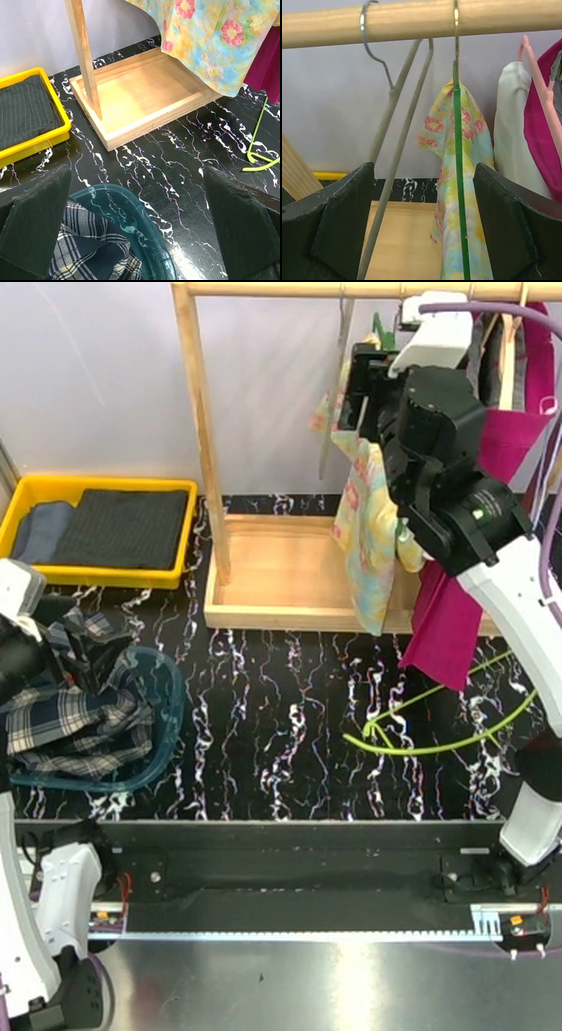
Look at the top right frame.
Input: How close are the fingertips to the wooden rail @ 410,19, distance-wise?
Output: 10.7 cm
